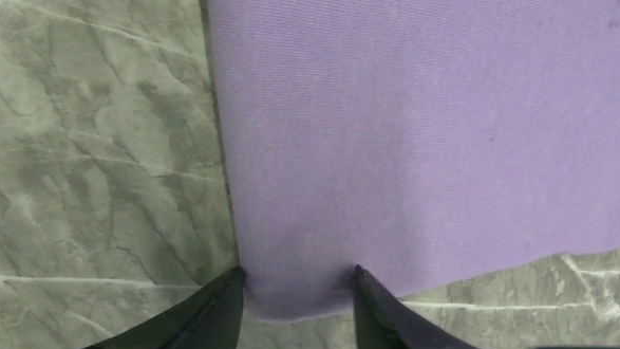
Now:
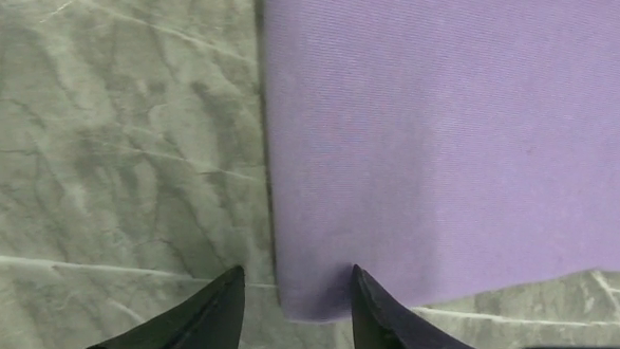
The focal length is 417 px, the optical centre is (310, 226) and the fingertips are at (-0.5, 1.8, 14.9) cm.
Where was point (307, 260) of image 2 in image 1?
[272, 260]
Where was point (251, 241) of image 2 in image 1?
[214, 243]
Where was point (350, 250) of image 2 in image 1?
[316, 247]
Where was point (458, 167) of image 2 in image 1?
[421, 158]
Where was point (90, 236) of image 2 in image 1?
[42, 247]
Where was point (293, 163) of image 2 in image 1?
[248, 162]
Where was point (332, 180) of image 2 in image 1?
[291, 177]
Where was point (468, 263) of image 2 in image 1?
[438, 254]
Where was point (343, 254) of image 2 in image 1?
[310, 251]
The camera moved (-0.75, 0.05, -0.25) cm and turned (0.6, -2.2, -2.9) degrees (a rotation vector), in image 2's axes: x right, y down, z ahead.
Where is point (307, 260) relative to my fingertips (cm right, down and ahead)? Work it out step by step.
Match in image 1: (272, 260)
Lens distortion: small
Without the rotation = (272, 260) rotated by (-0.6, 2.2, 2.9) degrees = (286, 263)
Disparity in x = 286 − 307 = -21 px
Pixels from centre = 286 − 310 = -24 px
Depth = (focal length × move right − pixels from centre × move ahead) / disparity = (417 × (-0.75) − (-24) × (-0.25)) / (-21) = (-312.75 − 6) / (-21) = -318.75 / (-21) = 15.2 cm
Right of the camera = (x − centre x) × depth / focal length = (307 − 310) × 15.2 / 417 = -0.1 cm
Down from the camera = (y − centre y) × depth / focal length = (260 − 226) × 15.2 / 417 = 1.2 cm
Offset = (right, down, depth) − fingertips = (-0.1, 1.2, 15.2) − (-0.5, 1.8, 14.9) = (0.4, -0.6, 0.3) cm
Between the fingers? maybe
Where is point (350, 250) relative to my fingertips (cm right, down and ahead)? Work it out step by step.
Match in image 1: (316, 247)
Lens distortion: small
Without the rotation = (316, 247) rotated by (-0.6, 2.2, 2.9) degrees = (331, 252)
Disparity in x = 331 − 350 = -19 px
Pixels from centre = 331 − 310 = 21 px
Depth = (focal length × move right − pixels from centre × move ahead) / disparity = (417 × (-0.75) − 21 × (-0.25)) / (-19) = (-312.75 − (-5.25)) / (-19) = -307.5 / (-19) = 16.2 cm
Right of the camera = (x − centre x) × depth / focal length = (350 − 310) × 16.2 / 417 = 1.6 cm
Down from the camera = (y − centre y) × depth / focal length = (250 − 226) × 16.2 / 417 = 0.9 cm
Offset = (right, down, depth) − fingertips = (1.6, 0.9, 16.2) − (-0.5, 1.8, 14.9) = (2.1, -0.9, 1.3) cm
Between the fingers? no
